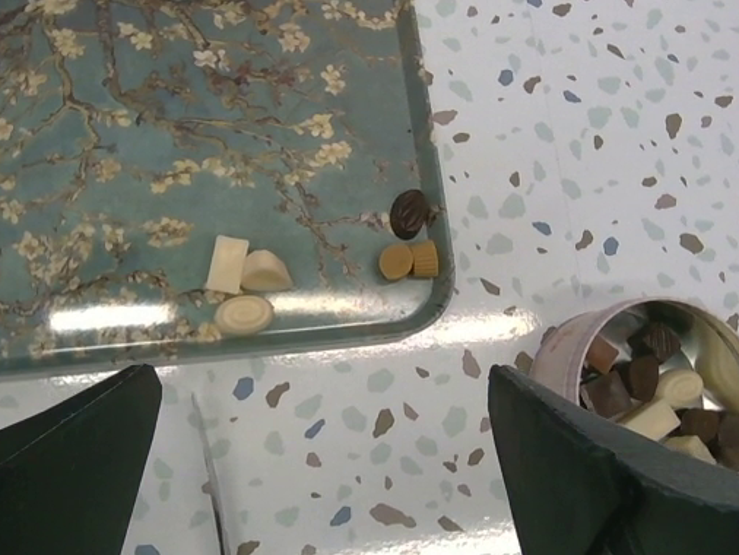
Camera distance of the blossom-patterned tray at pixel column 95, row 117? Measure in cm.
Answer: roughly 38.4cm
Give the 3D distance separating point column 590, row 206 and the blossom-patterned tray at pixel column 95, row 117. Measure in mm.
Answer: roughly 370mm
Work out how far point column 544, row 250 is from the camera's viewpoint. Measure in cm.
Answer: roughly 43.2cm
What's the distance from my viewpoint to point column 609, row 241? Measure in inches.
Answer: roughly 17.5in
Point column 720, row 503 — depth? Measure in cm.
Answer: roughly 6.6cm
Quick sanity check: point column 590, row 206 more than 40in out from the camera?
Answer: nope
